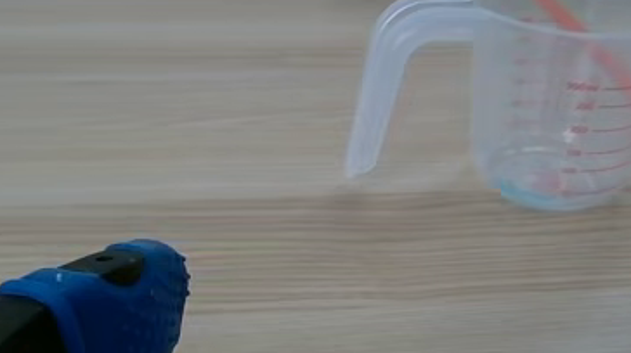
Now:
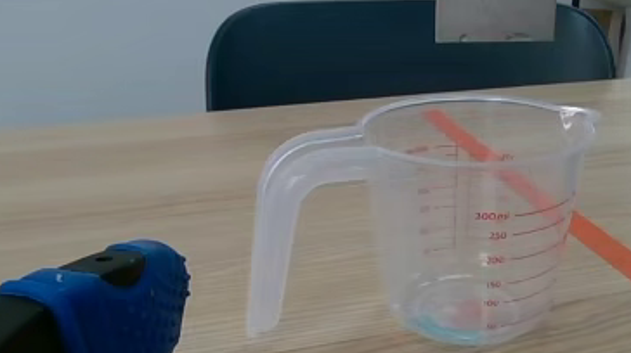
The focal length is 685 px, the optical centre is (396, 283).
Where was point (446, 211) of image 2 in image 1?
[540, 77]
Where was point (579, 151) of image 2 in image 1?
out of view
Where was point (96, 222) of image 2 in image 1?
[214, 64]
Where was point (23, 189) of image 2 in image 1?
[149, 28]
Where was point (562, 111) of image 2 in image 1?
out of view
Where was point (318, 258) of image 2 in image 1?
[414, 119]
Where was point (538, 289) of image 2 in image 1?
[615, 164]
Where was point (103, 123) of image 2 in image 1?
out of view
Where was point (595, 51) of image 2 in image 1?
out of view
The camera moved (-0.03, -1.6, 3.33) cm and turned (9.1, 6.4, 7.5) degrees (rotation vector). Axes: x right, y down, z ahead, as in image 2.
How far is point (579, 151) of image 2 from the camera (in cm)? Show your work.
Match in image 1: out of view, so can't triangulate
Depth by eye ≈ 24.9 cm
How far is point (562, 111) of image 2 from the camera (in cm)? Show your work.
Match in image 1: out of view, so can't triangulate
Depth by eye ≈ 28.7 cm
